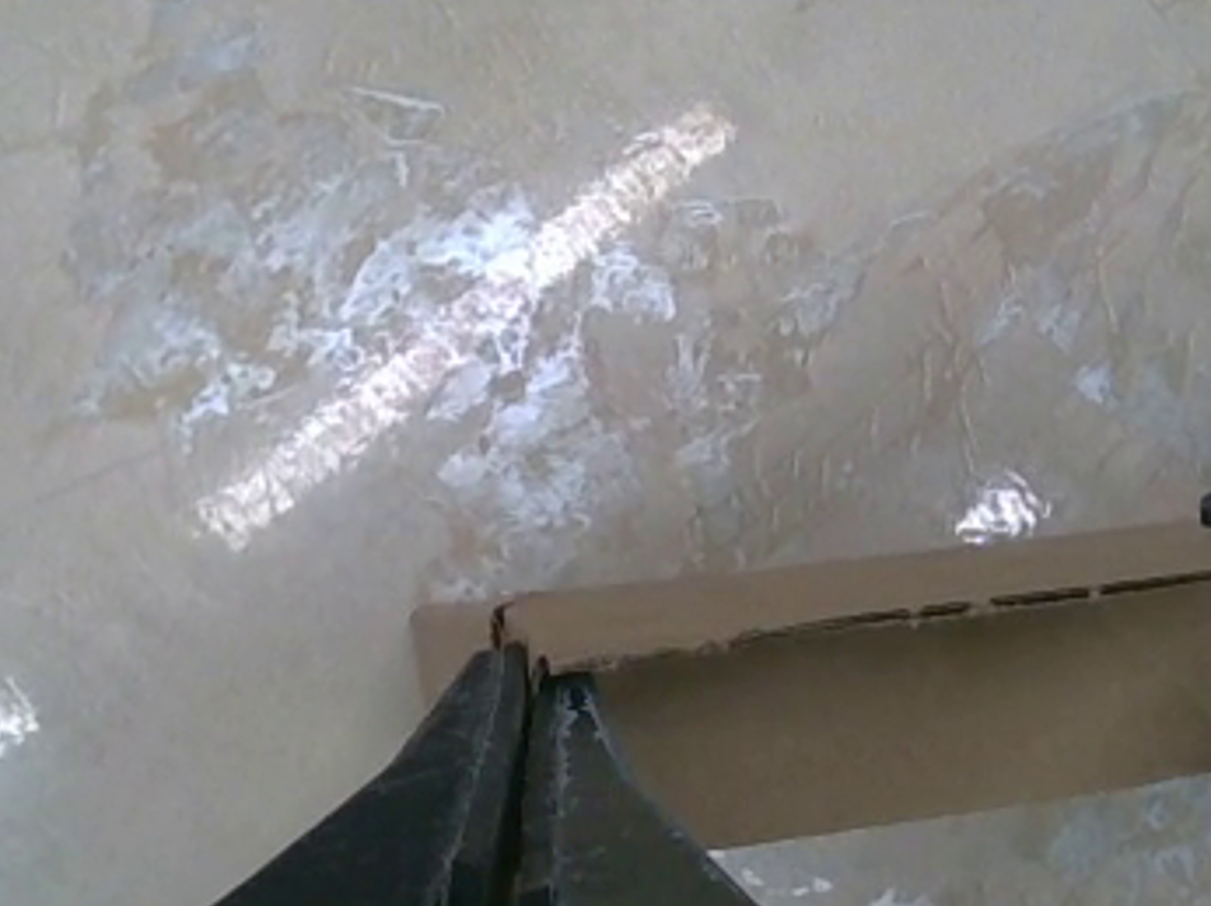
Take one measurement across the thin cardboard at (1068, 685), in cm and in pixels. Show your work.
Physical size ≈ 3.1 cm
Opposite edges: (1053, 541), (1080, 791)
Size in the image = √((1080 − 1053)² + (791 − 541)²) = 251 px
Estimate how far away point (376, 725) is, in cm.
28.2
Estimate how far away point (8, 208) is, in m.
0.282
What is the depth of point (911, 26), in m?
0.327
